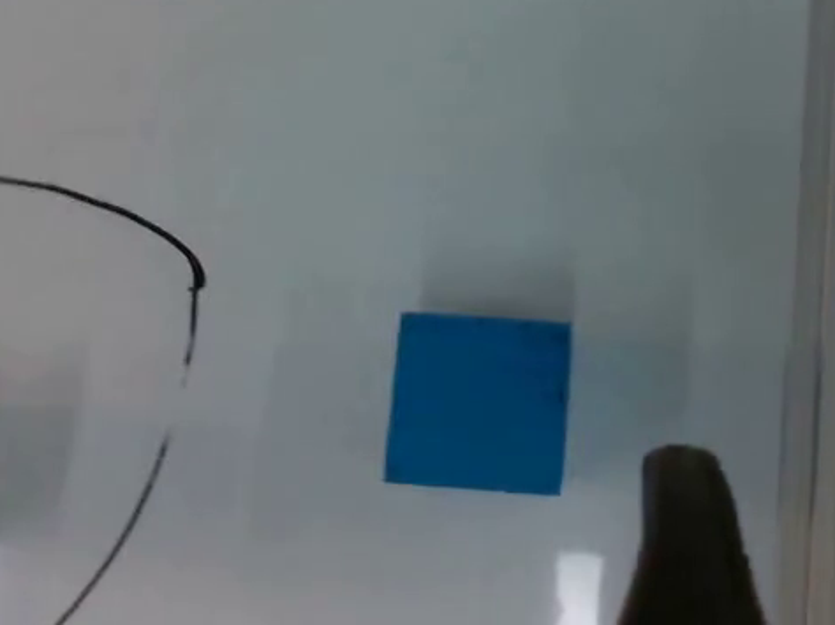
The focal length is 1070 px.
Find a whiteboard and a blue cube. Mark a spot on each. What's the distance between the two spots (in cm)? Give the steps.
Whiteboard: at (386, 110), depth ≈ 37.9 cm
Blue cube: at (480, 391), depth ≈ 30.6 cm
Difference in the image plane ≈ 9.6 cm
Depth difference = 37.9 − 30.6 = 7.3 cm
Total distance = √(difference in the image plane² + depth difference²) = √(9.6² + 7.3²) = 12.1 cm
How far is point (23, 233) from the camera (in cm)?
37.9
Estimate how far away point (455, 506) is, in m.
0.35
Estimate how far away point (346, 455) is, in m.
0.35
